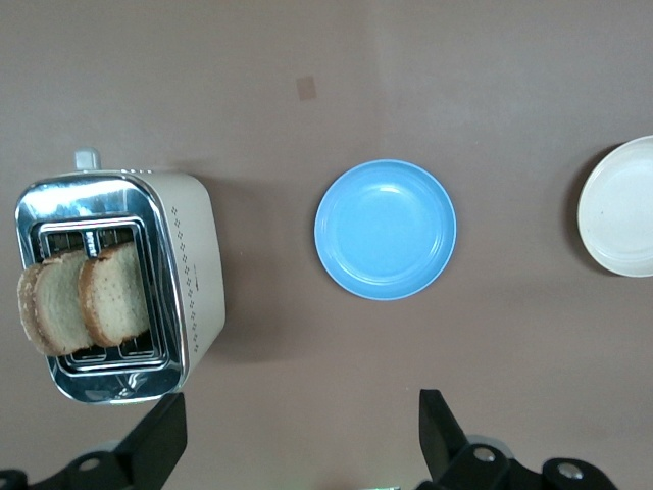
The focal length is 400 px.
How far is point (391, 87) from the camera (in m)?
0.540
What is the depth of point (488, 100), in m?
0.544
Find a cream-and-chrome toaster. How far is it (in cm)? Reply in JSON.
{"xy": [92, 208], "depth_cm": 38.8}
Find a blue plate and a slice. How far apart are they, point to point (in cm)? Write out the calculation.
Blue plate: at (386, 216), depth ≈ 56.3 cm
Slice: at (112, 296), depth ≈ 39.0 cm
Offset in the image plane ≈ 31.0 cm
Depth offset = 56.3 − 39.0 = 17.3 cm
Total distance = √(offset in the image plane² + depth offset²) = √(31.0² + 17.3²) = 35.5 cm
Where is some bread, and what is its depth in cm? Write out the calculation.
Location: (48, 300)
Edges: (50, 257), (58, 355)
Size in pixels = √((58 − 50)² + (355 − 257)²) = 98 px
True size ≈ 9.7 cm
Depth = focal length × true size ÷ size in pixels = 400 × 9.7 ÷ 98 = 39.6 cm
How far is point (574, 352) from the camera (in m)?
0.610
